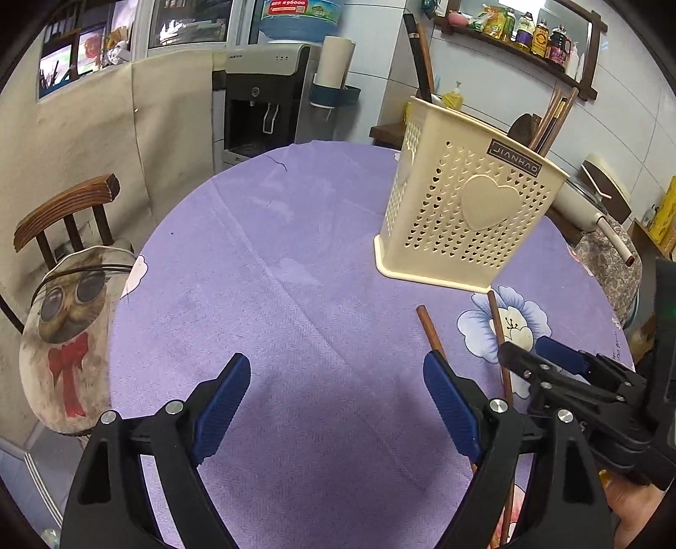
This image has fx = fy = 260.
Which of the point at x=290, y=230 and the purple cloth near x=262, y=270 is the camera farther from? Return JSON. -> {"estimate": "point at x=290, y=230"}
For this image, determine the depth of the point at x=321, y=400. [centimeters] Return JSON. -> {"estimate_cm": 15.0}
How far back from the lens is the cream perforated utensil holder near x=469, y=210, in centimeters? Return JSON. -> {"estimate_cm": 17.7}
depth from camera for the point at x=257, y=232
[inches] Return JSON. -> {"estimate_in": 9.7}
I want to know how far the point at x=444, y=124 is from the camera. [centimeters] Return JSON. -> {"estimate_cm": 13.2}
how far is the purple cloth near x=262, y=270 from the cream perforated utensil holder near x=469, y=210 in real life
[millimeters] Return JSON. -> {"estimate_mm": 176}
